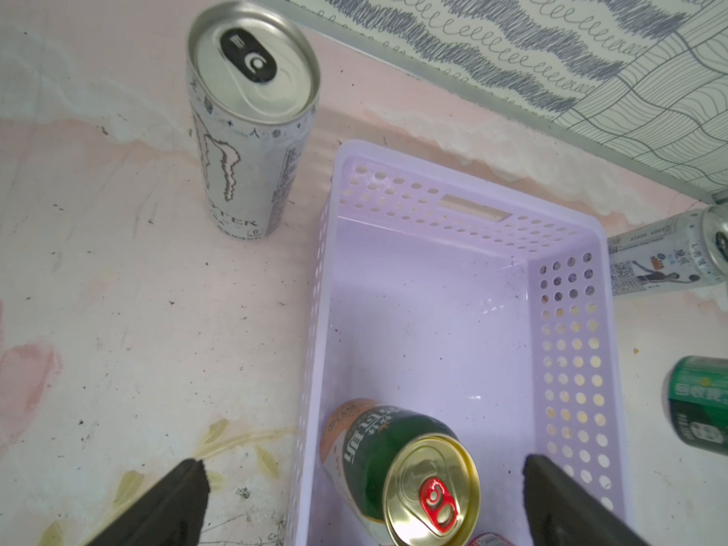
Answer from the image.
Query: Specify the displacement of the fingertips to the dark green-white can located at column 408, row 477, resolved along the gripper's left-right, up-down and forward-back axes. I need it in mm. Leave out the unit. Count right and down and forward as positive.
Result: (22, 61, 43)
